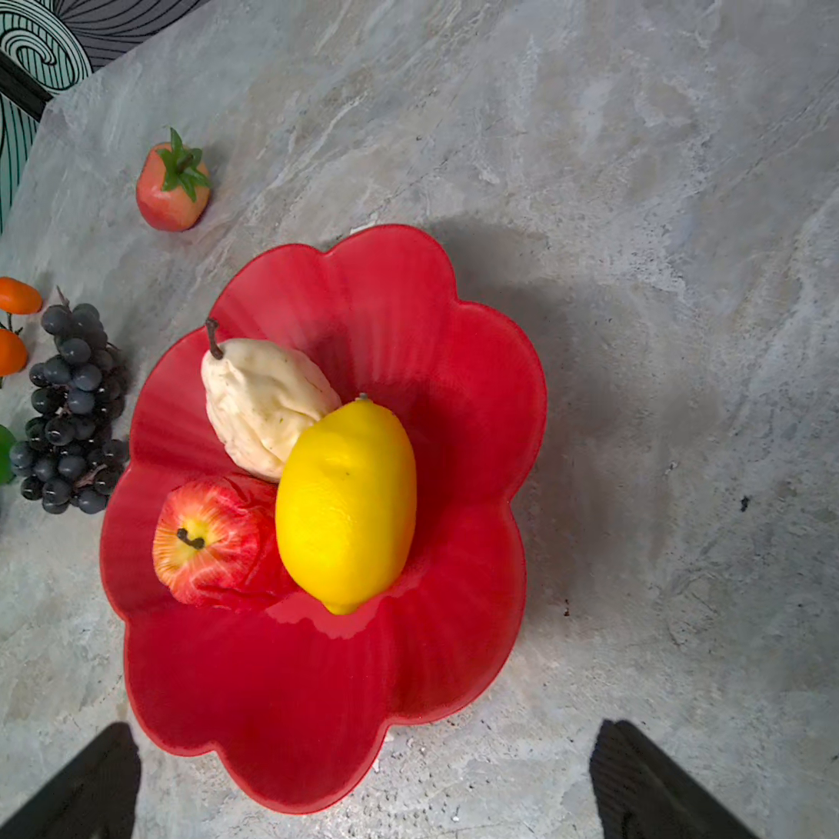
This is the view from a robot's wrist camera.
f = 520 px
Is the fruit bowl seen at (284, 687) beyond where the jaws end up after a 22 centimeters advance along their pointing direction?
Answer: nope
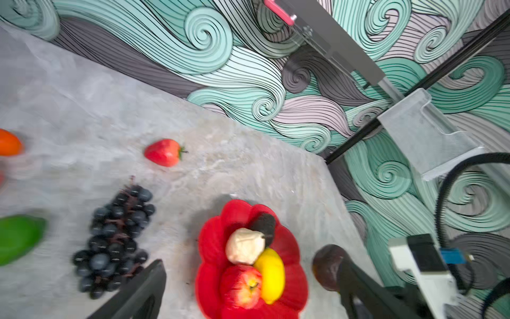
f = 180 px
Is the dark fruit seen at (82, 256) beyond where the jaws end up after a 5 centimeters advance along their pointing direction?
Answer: yep
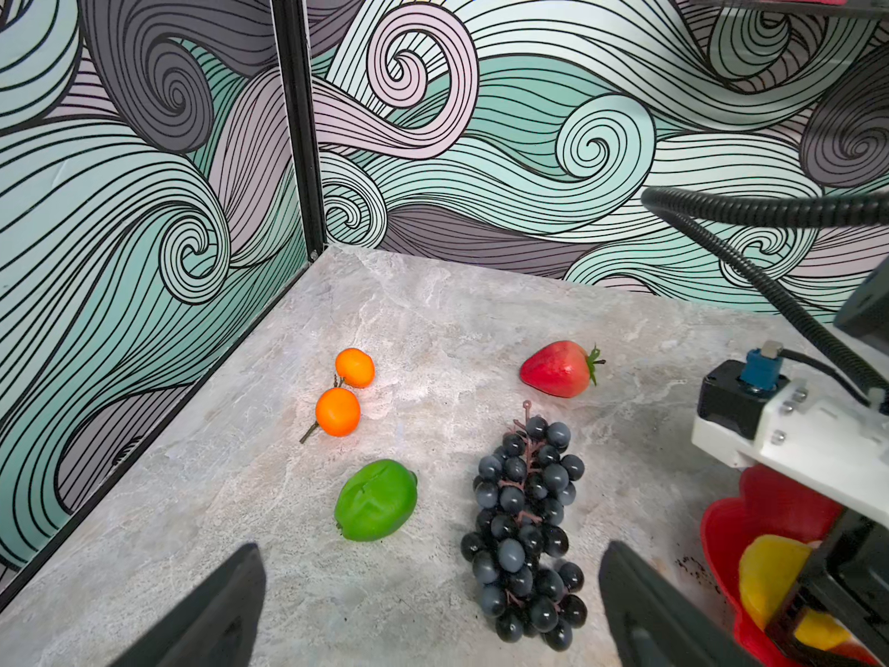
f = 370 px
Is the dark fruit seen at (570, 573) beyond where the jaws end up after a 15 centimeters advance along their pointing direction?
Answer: nope
